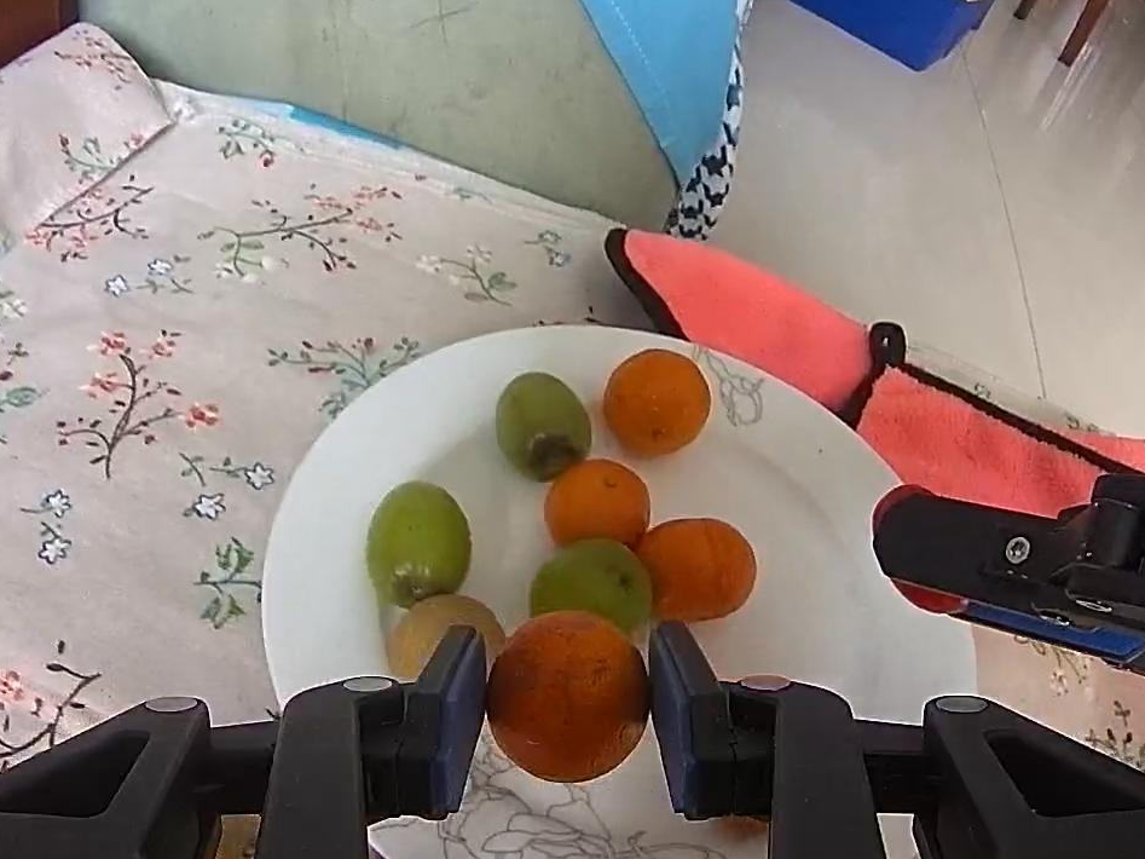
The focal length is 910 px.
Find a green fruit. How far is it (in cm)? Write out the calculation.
Position in the image: (543, 425)
Edge pixels: (502, 449), (579, 399)
Size in pixels = √((579 - 502)² + (449 - 399)²) = 92 px
Actual size ≈ 2.7 cm
Distance from the camera = focal length · actual size / size in pixels = 910 · 2.7 / 92 = 26.7 cm
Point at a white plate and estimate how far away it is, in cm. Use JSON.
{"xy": [778, 468], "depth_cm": 29.3}
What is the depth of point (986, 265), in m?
1.130
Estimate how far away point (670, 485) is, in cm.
28.1
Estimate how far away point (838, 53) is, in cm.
150.7
